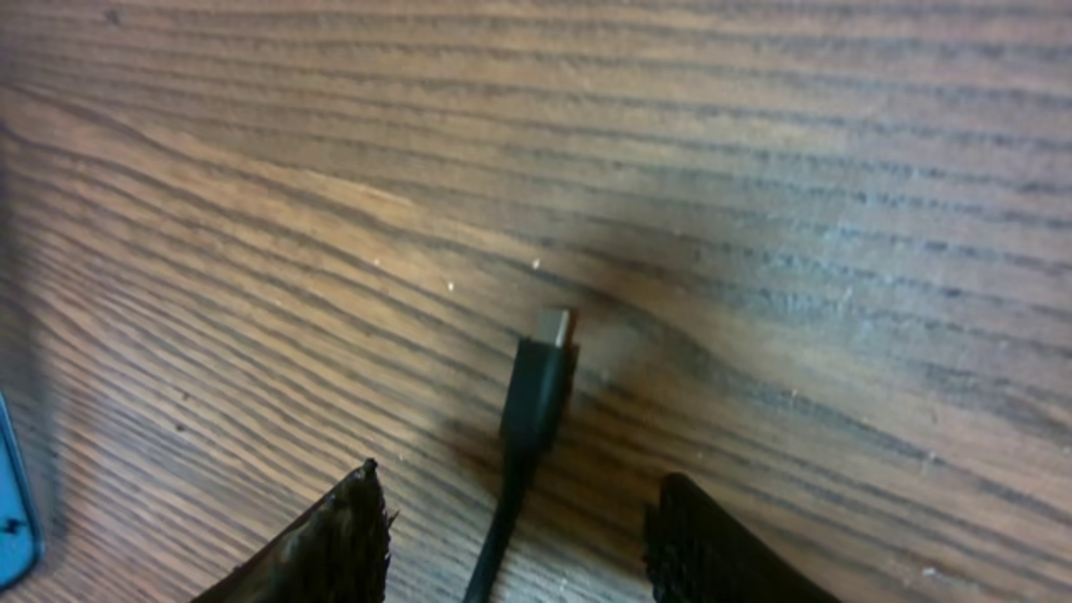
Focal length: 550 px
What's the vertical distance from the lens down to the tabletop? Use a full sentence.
The lens's height over the tabletop is 11.0 centimetres.

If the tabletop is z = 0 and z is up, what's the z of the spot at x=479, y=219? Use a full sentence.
Relative to the tabletop, the height of the spot at x=479, y=219 is 0.0 centimetres.

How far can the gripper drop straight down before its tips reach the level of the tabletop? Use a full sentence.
To bring its tips level with the tabletop, the hand must descend 1.6 centimetres.

